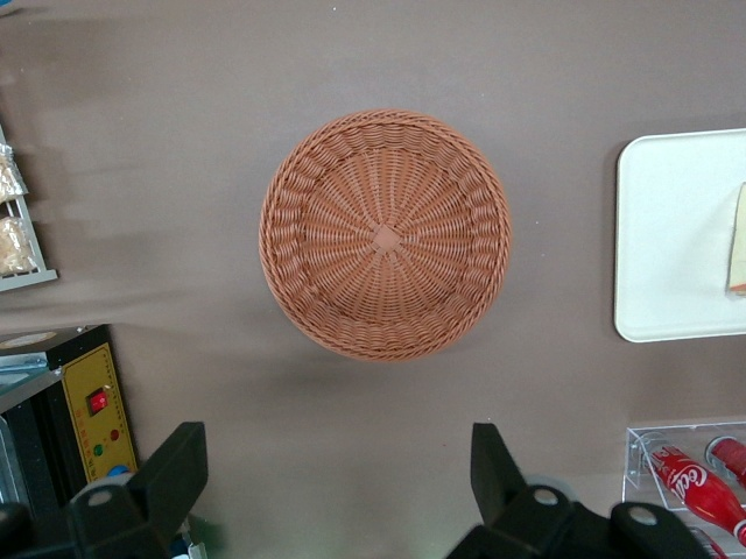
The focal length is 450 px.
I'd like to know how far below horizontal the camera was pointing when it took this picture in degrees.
80°.

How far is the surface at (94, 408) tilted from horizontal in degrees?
89°.

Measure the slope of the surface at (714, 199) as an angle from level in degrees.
0°.

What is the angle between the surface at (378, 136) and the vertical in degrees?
33°.

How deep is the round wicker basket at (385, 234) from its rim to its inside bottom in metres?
0.05 metres.

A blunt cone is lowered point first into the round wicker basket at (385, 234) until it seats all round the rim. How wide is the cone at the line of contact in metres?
0.27 metres.

